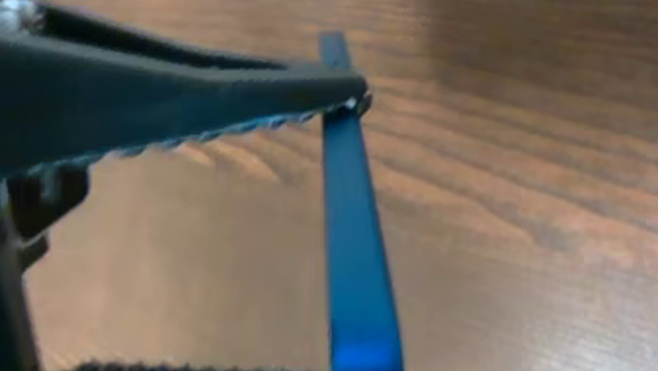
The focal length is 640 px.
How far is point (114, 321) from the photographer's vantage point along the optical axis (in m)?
0.47

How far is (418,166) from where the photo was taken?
323 mm

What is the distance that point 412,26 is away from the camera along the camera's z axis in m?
0.34

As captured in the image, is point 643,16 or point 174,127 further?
point 643,16

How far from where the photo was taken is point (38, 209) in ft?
0.62

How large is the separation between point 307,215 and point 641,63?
0.19 m

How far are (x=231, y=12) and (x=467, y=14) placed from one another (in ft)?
0.58

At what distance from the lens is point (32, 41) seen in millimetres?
92

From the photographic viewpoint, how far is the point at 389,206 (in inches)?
13.02

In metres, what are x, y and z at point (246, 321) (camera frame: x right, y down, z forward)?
(-0.048, 0.082, 0.383)

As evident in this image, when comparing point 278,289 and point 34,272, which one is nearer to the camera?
point 278,289

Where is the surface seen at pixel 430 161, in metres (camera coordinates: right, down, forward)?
(0.052, -0.012, 0.319)

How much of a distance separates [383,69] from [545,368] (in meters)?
0.17

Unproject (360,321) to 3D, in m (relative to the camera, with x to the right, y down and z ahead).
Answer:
(0.004, 0.017, 0.078)

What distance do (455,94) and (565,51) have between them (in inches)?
2.23

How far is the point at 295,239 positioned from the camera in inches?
14.47

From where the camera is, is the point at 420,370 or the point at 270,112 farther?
the point at 420,370

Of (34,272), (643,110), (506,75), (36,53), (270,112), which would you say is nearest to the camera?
(36,53)

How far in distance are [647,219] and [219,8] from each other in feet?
1.00

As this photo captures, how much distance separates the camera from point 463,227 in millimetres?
302

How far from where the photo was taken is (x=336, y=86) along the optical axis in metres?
0.12

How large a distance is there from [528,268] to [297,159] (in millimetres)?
154

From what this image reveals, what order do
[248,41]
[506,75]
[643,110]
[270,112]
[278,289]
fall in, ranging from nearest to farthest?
1. [270,112]
2. [643,110]
3. [506,75]
4. [278,289]
5. [248,41]
